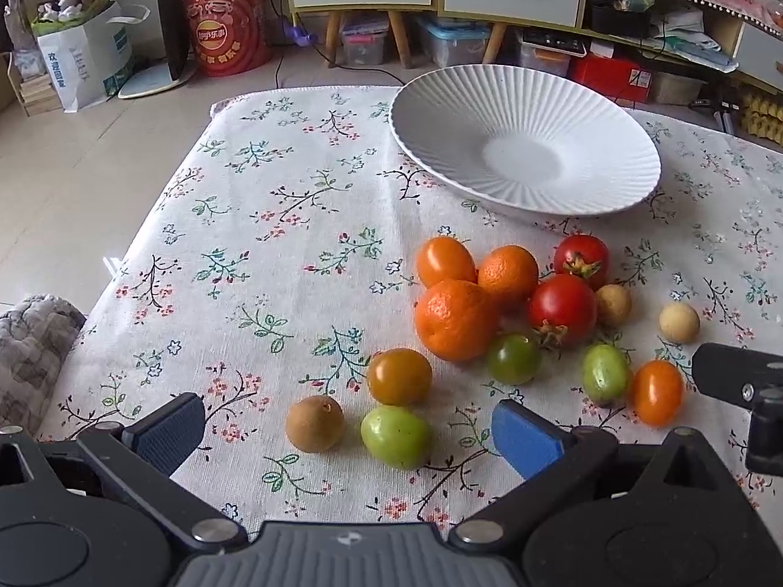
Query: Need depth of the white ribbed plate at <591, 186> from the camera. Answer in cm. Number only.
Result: 27.4
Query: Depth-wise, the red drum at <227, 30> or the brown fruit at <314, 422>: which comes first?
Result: brown fruit
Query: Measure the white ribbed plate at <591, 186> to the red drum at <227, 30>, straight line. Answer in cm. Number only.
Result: 119.0
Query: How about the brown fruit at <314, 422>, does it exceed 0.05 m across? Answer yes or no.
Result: no
